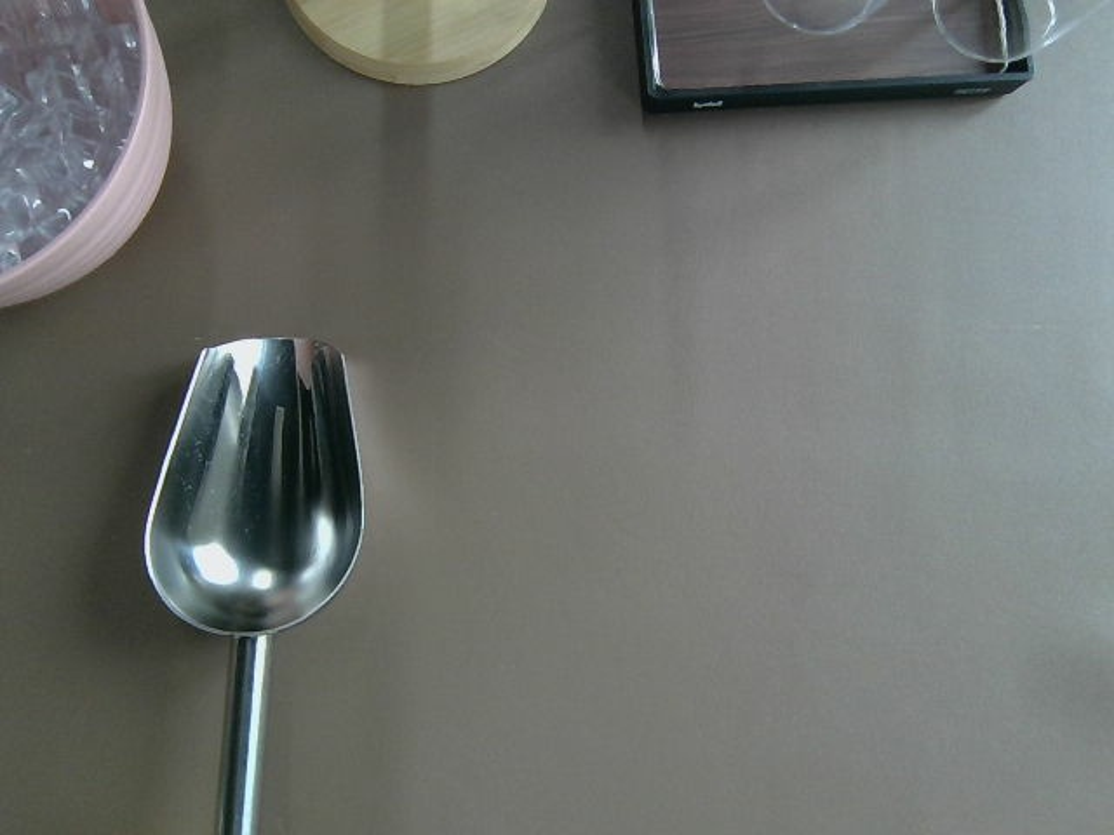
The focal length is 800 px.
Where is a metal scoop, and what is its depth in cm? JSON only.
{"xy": [256, 508], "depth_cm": 38.7}
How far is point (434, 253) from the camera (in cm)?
42.6
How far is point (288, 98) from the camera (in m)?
0.43
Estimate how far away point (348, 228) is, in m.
0.43
